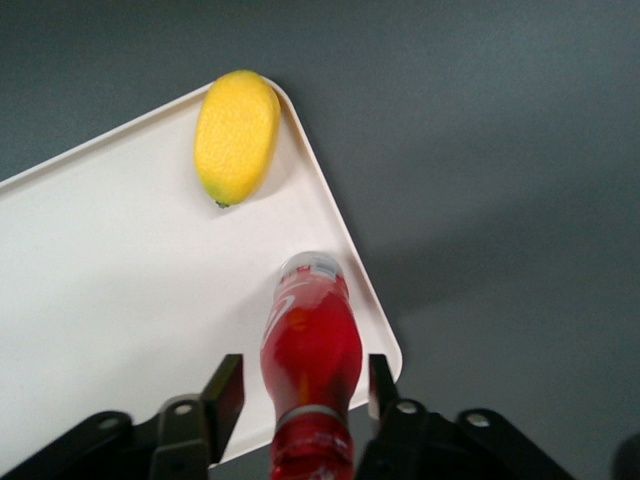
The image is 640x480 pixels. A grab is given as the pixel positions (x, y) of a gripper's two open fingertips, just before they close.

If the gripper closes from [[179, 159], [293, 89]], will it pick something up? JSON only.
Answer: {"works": true}

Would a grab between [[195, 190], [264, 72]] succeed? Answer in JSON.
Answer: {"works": true}

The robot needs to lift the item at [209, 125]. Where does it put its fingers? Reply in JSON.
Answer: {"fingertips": [[187, 130], [291, 155]]}

